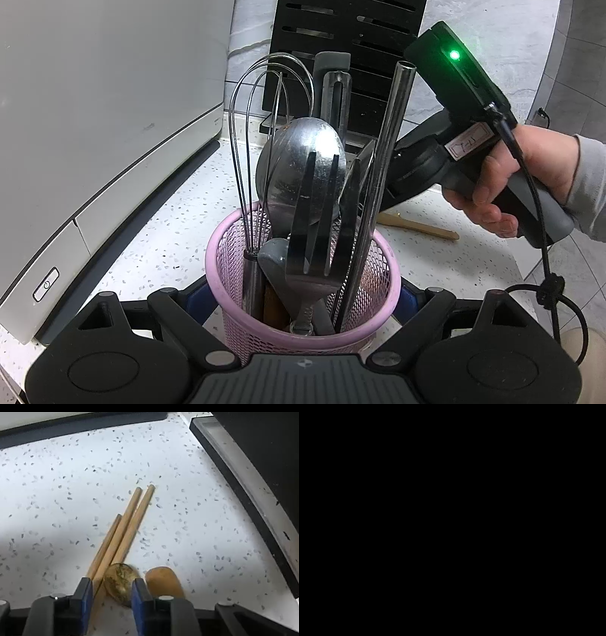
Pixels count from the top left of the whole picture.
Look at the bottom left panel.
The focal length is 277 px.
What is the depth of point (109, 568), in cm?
19.1
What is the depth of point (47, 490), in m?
0.23
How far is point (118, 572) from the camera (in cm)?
18.7
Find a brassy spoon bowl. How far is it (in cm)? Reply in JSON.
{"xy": [121, 582], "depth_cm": 18.3}
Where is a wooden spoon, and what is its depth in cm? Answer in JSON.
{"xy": [163, 582], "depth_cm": 19.5}
